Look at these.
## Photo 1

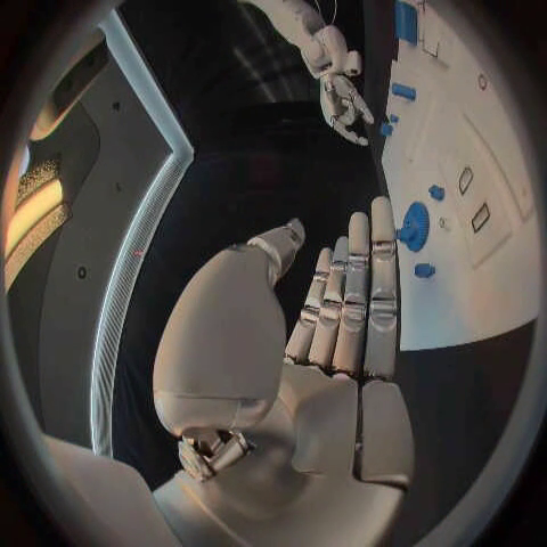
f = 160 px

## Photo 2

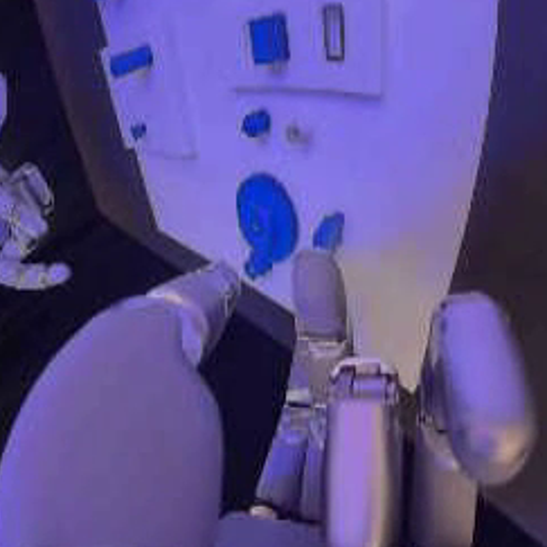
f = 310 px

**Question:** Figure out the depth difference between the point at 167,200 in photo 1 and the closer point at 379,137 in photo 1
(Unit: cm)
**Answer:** approximately 106.4 centimeters

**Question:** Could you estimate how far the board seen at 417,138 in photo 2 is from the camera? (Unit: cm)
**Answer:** approximately 15.0 centimeters

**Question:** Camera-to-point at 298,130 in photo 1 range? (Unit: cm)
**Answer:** approximately 103.7 centimeters

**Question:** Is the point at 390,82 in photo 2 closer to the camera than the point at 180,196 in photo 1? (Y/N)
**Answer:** Y

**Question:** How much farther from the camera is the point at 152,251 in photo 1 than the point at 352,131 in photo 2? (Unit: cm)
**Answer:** 102.1 centimeters

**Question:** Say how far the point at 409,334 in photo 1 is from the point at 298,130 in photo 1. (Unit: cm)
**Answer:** approximately 132.0 centimeters

